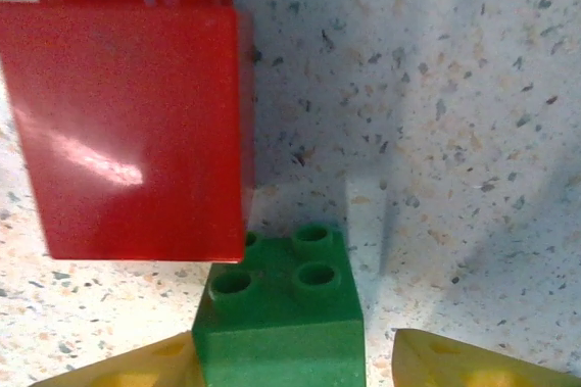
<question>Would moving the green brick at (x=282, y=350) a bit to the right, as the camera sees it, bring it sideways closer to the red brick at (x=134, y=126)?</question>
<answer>No.</answer>
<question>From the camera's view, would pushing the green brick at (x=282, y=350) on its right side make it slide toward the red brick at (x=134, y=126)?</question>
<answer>Yes.</answer>
